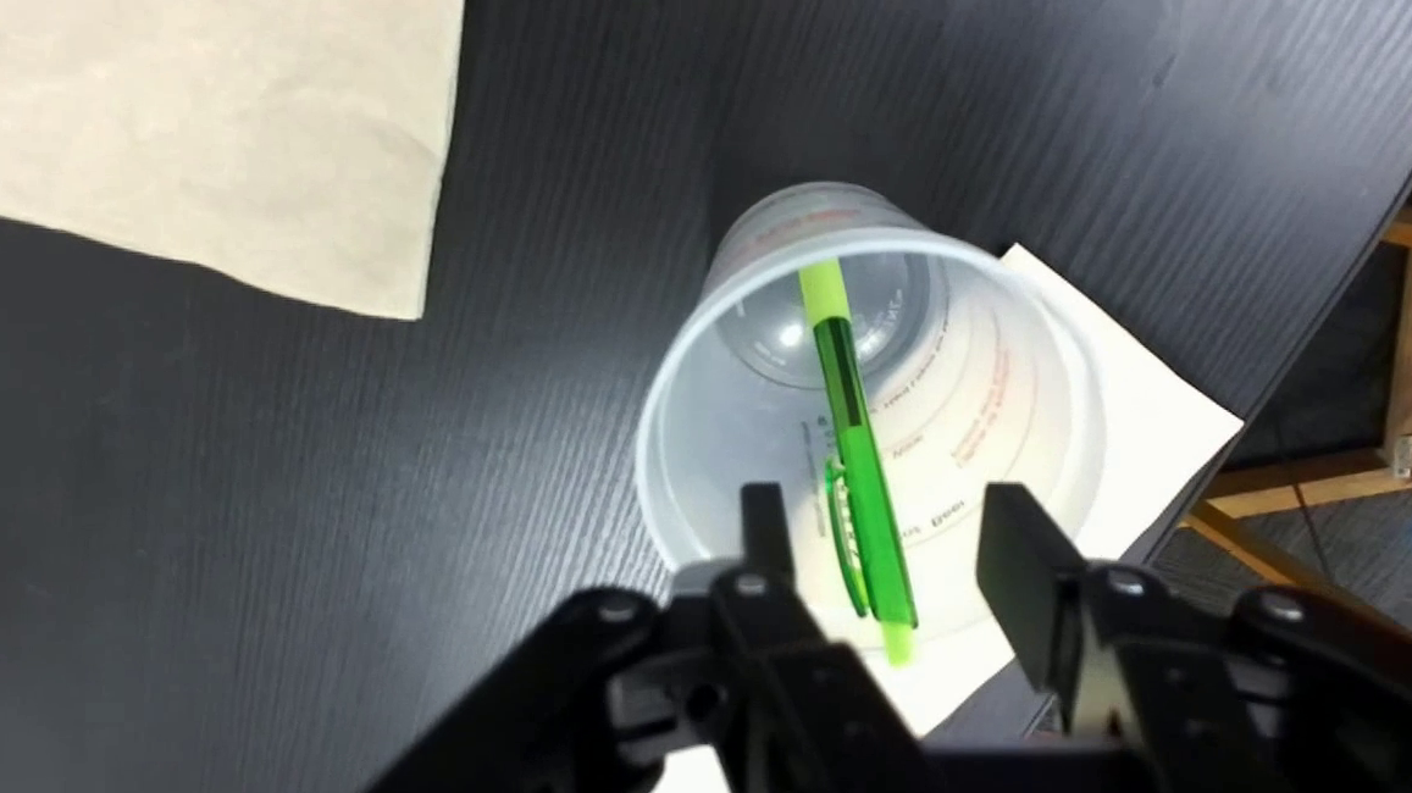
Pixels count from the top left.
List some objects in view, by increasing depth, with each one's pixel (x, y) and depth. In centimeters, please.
- green pen: [869, 549]; 20.2 cm
- clear plastic cup: [970, 382]; 23.9 cm

